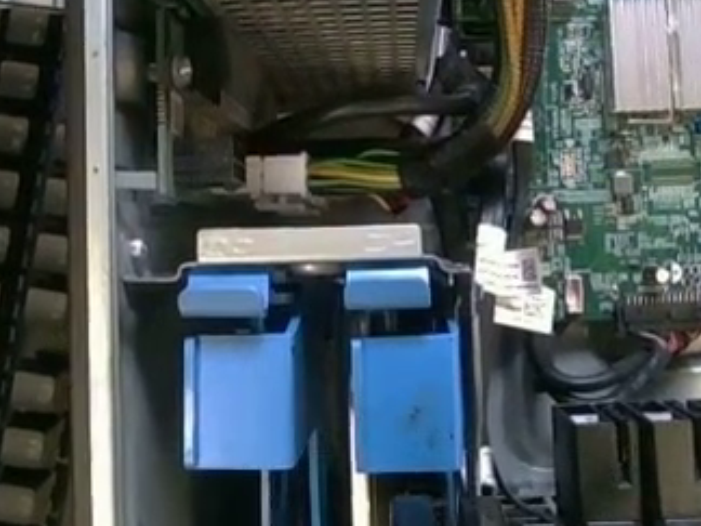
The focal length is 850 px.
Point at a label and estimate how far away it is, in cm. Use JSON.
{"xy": [526, 312], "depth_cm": 24.9}
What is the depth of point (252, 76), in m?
0.234
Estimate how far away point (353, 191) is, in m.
0.240
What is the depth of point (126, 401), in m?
0.161
